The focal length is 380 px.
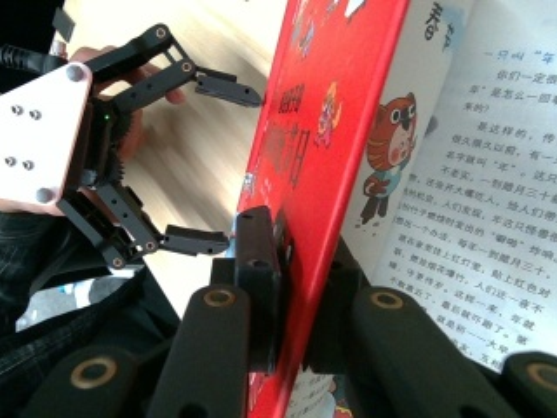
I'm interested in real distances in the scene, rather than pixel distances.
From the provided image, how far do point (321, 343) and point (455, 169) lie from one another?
0.126 meters

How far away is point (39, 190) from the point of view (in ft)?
0.509

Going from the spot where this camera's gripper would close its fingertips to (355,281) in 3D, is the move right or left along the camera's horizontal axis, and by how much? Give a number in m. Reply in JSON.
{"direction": "right", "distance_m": 0.018}

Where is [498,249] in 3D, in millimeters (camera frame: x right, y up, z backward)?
(92, -17, -167)

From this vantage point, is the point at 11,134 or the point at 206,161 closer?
the point at 11,134

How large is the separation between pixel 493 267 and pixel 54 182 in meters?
0.193

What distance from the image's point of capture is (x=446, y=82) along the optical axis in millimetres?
175

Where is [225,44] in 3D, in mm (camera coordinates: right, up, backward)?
(-36, 112, -254)

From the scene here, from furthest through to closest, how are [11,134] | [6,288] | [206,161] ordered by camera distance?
[6,288] → [206,161] → [11,134]

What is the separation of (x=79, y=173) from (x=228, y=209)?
9.7 centimetres

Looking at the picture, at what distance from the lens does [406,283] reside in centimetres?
18.9

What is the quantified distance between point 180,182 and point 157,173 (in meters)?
0.029

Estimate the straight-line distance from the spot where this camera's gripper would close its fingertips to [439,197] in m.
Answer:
0.101

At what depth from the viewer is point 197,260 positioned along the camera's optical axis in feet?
0.903

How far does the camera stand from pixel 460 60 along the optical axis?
17.1 cm

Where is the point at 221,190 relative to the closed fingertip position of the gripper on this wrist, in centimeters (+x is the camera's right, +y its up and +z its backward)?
(-3.8, 1.9, -14.7)

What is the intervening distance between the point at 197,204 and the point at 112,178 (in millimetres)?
73

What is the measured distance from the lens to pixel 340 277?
7.9cm

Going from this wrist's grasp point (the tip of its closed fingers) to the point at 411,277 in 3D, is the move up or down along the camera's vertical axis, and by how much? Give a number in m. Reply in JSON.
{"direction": "down", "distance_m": 0.026}

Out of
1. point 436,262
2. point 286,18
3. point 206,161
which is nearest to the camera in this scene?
point 436,262

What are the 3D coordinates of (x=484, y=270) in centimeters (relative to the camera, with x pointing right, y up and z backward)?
(8.8, -2.7, -17.0)

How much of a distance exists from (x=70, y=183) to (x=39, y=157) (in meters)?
0.047

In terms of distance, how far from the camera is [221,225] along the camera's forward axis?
0.855 ft

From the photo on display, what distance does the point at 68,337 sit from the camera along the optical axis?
384 millimetres

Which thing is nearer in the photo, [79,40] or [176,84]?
[176,84]

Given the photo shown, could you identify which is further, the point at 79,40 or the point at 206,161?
the point at 79,40

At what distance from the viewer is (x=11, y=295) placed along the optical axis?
36.8cm
